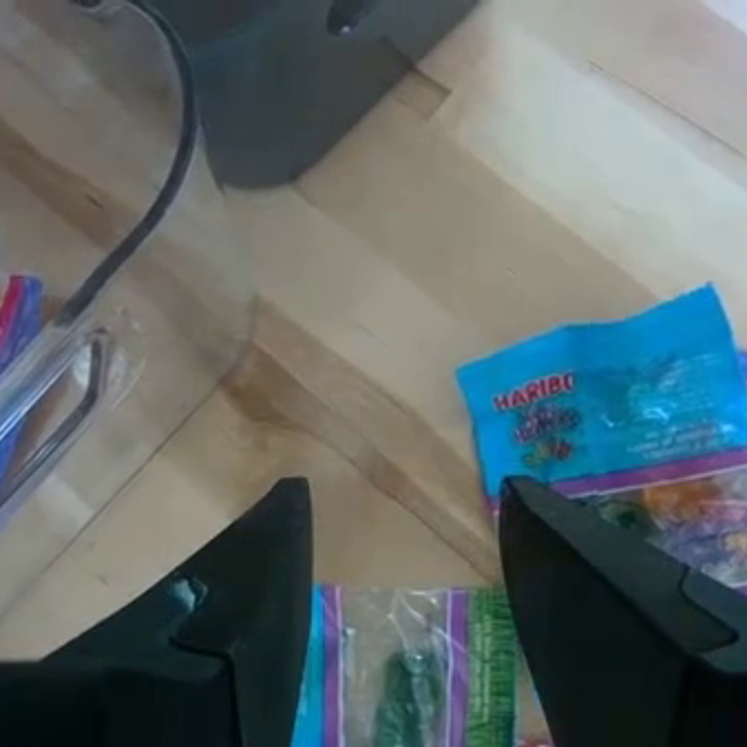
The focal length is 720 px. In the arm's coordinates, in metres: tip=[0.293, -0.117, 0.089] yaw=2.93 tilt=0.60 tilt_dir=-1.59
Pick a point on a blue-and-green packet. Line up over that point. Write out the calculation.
Blue-and-green packet: at (394, 686)
Spot straight below the gripper: (437, 536)
Error right in the image ≈ -0.012 m
Error up in the image ≈ -0.038 m
Image right, in the arm's axes = (cos(yaw), sin(yaw)) = (cos(2.93), sin(2.93)) = (-0.978, 0.210)
Image up, in the arm's axes = (-sin(yaw), cos(yaw)) = (-0.210, -0.978)
Move = error right × image right + error up × image up = -0.012 × (-0.978, 0.210) + (-0.038) × (-0.210, -0.978) = (0.020, 0.035) m
Target = tip + move = (0.293, -0.117) + (0.020, 0.035) = (0.313, -0.082) m
Length of the move = √(0.020² + 0.035²) = 0.040 m
Lined up before moving (within 0.02 m)? 0.040 ≥ 0.02, so no
